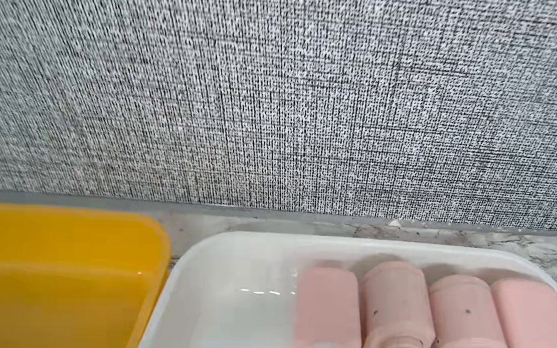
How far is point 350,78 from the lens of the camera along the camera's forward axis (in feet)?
1.215

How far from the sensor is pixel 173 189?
490 millimetres

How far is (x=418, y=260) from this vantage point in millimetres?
308

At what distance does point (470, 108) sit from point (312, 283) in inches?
10.35

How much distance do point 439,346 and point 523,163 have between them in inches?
10.90

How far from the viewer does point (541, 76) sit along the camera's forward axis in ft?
1.080

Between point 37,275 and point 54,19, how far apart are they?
24.0cm

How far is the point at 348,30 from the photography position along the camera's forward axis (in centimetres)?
34.5

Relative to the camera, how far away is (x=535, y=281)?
256 mm

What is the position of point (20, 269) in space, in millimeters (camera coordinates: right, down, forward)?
(-261, 95, 388)

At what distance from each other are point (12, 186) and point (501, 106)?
632 mm

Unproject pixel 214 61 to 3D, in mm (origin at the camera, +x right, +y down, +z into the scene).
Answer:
(-63, -107, 387)

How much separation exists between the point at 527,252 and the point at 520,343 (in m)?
0.205

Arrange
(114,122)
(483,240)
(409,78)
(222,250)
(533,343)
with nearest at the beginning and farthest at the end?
(533,343) < (222,250) < (409,78) < (483,240) < (114,122)

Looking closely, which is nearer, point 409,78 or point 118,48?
point 409,78

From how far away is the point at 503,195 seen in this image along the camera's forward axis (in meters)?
0.412

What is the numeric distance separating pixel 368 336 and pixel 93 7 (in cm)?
38.3

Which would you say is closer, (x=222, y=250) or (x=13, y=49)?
(x=222, y=250)

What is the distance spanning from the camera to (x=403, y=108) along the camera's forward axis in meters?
0.377

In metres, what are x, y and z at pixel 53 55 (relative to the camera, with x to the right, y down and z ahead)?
(-0.229, -0.112, 0.415)

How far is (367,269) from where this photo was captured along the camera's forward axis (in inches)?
12.56

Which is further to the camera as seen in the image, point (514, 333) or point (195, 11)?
point (195, 11)

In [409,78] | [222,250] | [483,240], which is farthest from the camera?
[483,240]
